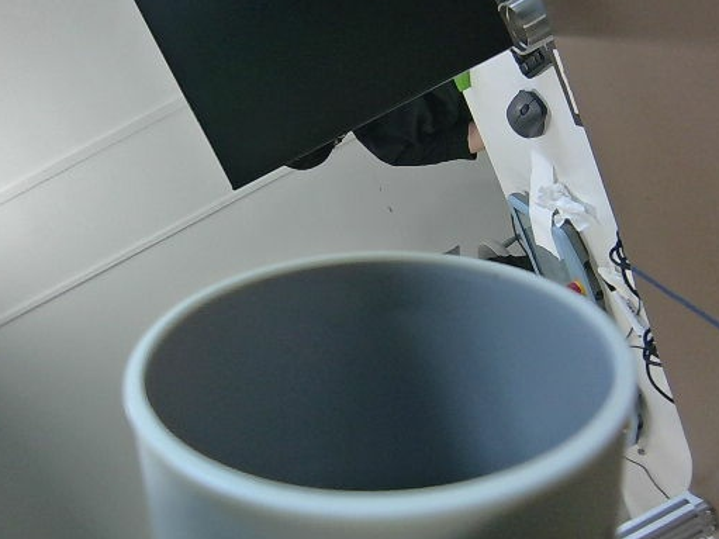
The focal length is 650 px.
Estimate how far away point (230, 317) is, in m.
0.134
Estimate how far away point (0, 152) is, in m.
2.494
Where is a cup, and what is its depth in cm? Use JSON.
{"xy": [358, 403], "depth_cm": 14.8}
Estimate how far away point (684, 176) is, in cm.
54.5
